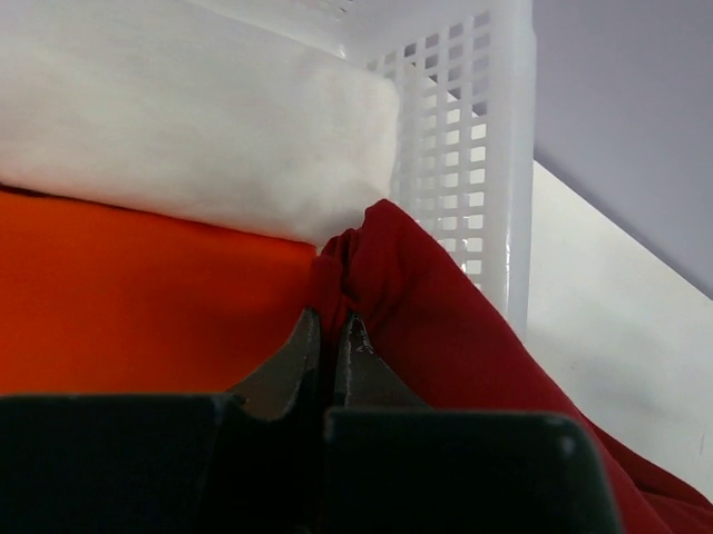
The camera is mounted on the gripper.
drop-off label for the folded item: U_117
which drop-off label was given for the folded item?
U_117
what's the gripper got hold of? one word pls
fabric
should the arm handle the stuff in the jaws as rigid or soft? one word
soft
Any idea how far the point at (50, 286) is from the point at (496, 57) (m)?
0.198 metres.
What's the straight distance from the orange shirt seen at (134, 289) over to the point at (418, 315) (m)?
0.101 metres.
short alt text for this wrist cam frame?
Gripper pinching red fabric by a white basket
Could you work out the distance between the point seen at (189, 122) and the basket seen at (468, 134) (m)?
0.121 metres.
